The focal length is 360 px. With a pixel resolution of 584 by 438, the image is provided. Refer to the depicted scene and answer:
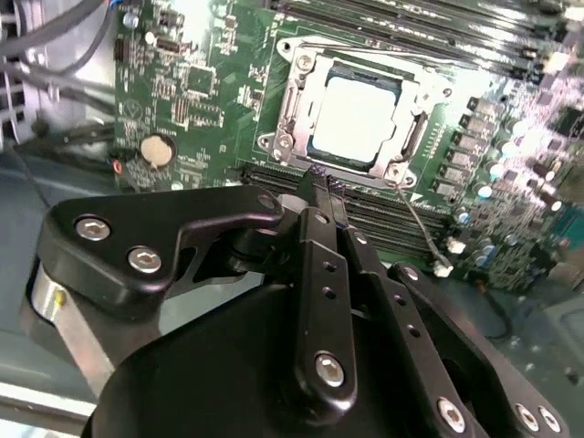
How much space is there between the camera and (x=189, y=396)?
0.182 ft

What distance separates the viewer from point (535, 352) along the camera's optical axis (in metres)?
0.204

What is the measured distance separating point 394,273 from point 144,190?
194 millimetres

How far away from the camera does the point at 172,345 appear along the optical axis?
62 millimetres

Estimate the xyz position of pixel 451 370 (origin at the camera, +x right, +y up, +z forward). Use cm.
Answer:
(4.2, -4.0, 9.5)

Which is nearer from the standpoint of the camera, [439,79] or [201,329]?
[201,329]

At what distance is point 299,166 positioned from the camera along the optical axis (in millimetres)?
230

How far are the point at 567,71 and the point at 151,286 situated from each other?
23.3 centimetres

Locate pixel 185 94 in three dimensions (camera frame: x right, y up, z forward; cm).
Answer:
(-6.3, 7.4, 21.7)

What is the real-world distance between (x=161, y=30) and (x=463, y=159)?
189 mm

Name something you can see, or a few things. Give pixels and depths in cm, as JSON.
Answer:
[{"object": "cpu", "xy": [359, 116], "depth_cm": 20.6}]

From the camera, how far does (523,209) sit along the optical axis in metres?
0.232

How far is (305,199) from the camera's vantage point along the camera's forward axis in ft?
0.488

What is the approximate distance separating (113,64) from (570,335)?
1.005 feet

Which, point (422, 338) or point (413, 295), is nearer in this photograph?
point (422, 338)

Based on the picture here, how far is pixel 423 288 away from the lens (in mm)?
112

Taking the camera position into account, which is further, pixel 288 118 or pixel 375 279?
pixel 288 118

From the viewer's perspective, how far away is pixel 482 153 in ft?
0.712
